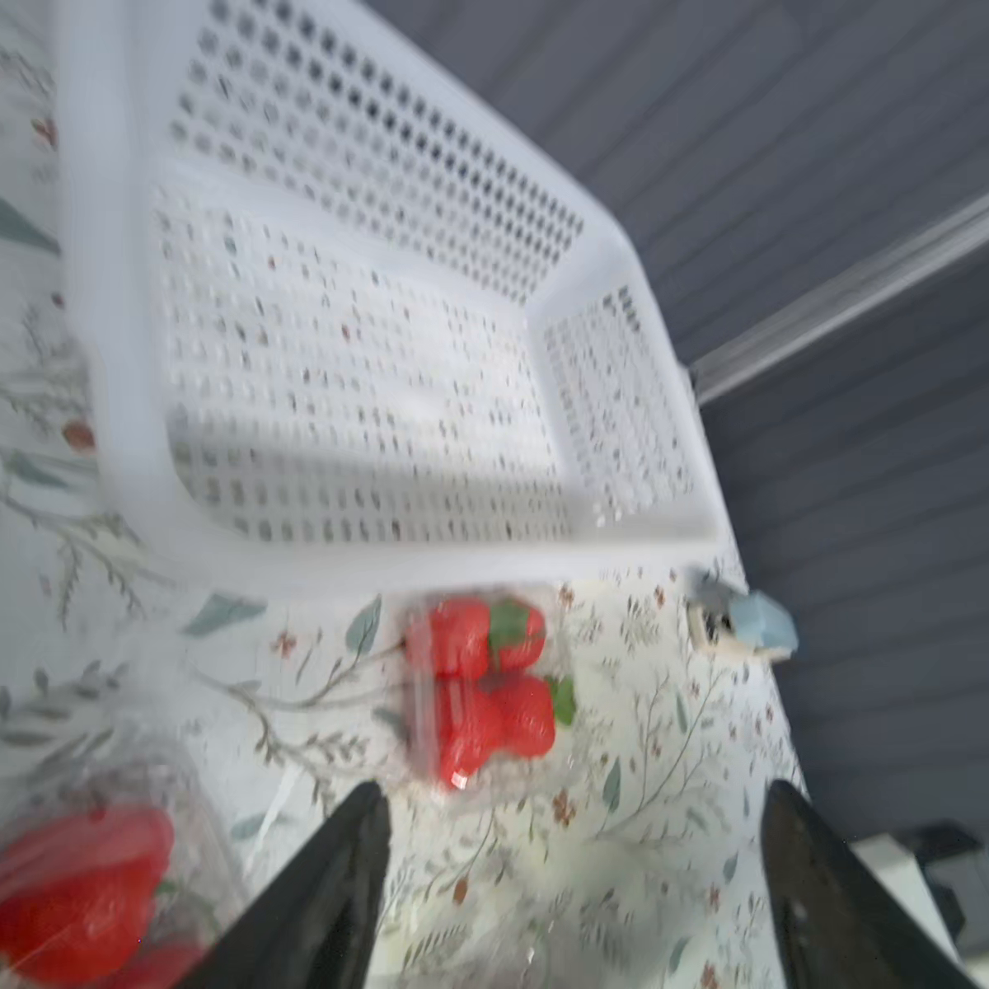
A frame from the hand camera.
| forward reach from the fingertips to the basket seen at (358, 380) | 247 mm |
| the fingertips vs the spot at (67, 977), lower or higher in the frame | higher |
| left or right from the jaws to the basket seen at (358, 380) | left |
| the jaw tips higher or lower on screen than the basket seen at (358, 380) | lower |
